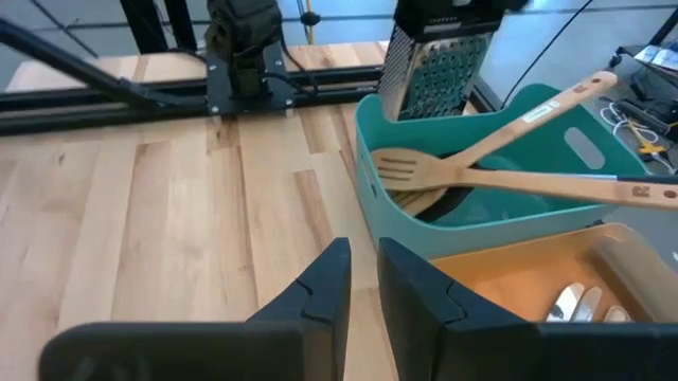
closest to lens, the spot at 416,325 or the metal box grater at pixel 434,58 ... The spot at 416,325
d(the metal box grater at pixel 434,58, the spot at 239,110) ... 27.2 cm
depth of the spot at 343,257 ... 8.8 cm
